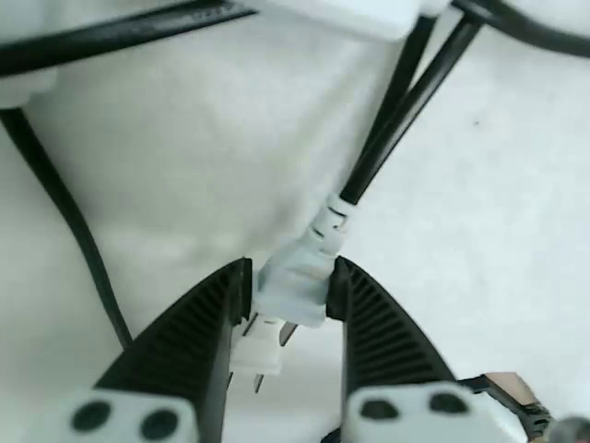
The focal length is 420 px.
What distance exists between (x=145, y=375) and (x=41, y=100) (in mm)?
74

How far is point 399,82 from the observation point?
0.111 m

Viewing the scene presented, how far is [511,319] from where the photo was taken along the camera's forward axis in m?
0.188

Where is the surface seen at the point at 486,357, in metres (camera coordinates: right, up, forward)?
(0.097, -0.070, 0.207)

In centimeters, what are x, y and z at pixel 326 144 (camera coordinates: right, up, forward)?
(1.1, 2.1, 12.2)

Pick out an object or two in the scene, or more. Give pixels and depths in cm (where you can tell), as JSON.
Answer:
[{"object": "white outlet block", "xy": [350, 14]}, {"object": "white two-prong plug", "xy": [293, 281], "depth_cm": 12.7}]

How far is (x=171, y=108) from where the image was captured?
0.111 m

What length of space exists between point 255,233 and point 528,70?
9.3cm

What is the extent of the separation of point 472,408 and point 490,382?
17.5cm

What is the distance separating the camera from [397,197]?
5.39 inches

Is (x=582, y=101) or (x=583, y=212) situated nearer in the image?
(x=582, y=101)

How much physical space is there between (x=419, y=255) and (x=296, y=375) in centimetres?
9.2

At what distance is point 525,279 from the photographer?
0.557ft

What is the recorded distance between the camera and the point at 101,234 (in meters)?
0.139

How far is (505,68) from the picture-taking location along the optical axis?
11.1 cm

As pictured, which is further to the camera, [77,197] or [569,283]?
[569,283]

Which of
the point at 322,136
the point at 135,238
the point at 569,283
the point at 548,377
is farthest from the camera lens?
the point at 548,377

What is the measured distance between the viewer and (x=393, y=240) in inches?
5.91
